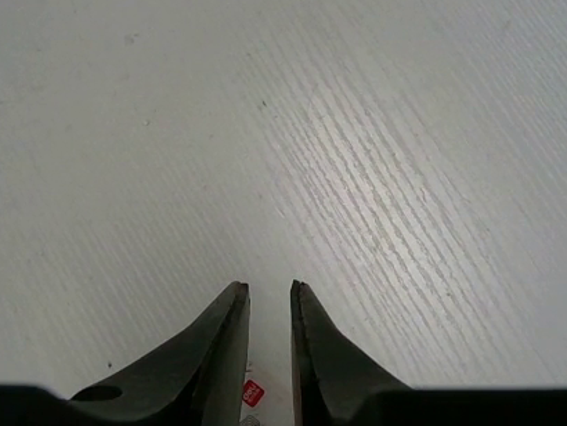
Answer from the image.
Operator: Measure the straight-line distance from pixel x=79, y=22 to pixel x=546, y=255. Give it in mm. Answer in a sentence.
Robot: The segment joining pixel x=79, y=22 and pixel x=546, y=255 has a length of 238 mm.
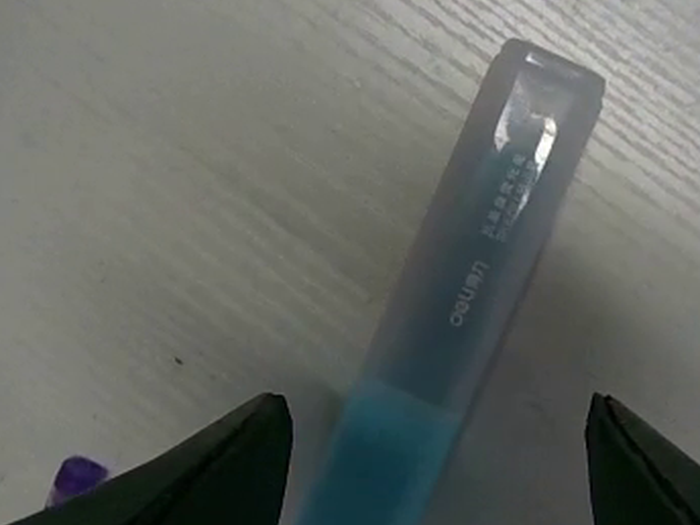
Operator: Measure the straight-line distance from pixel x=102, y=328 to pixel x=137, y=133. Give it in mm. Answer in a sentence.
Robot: The segment joining pixel x=102, y=328 and pixel x=137, y=133 has a length of 44 mm.
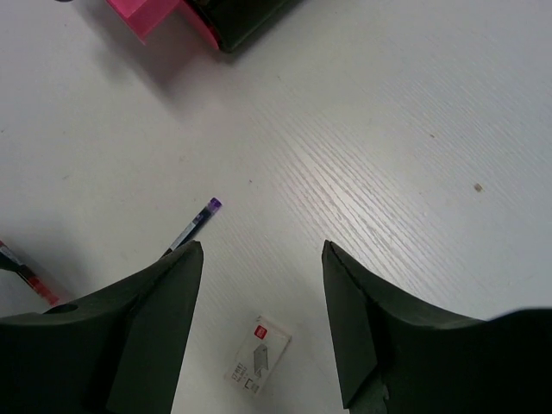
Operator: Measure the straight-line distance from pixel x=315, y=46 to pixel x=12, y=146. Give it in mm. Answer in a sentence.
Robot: The segment joining pixel x=315, y=46 and pixel x=12, y=146 has a length of 326 mm.
